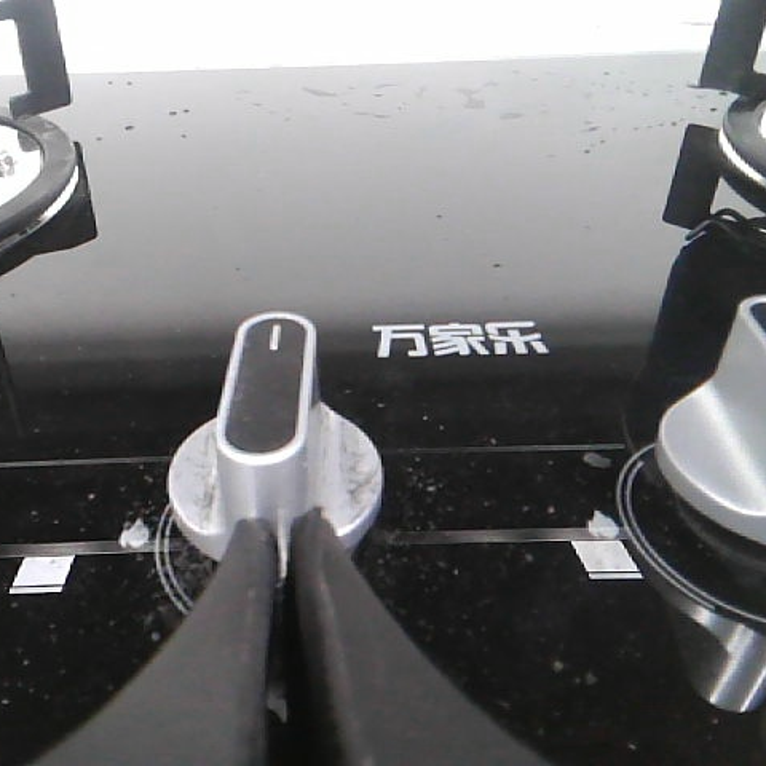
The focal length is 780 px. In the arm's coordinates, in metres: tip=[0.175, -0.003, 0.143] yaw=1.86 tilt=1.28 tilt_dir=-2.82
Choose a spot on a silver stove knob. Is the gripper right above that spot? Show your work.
Silver stove knob: pixel (270, 422)
Going straight down, the gripper lands at: (289, 705)
Gap right in the image ≈ -0.002 m
Gap up in the image ≈ 0.029 m
Image right, in the arm's axes = (cos(yaw), sin(yaw)) = (cos(1.86), sin(1.86)) = (-0.285, 0.958)
Image up, in the arm's axes = (-sin(yaw), cos(yaw)) = (-0.958, -0.285)
Move = gap right × image right + gap up × image up = -0.002 × (-0.285, 0.958) + 0.029 × (-0.958, -0.285) = (-0.027, -0.010) m
Goal = tip + move = (0.175, -0.003) + (-0.027, -0.010) = (0.148, -0.013) m
Distance to move = √((-0.027)² + (-0.010)²) = 0.029 m
Lined up (within 0.02 m)? 0.029 ≥ 0.02, so no
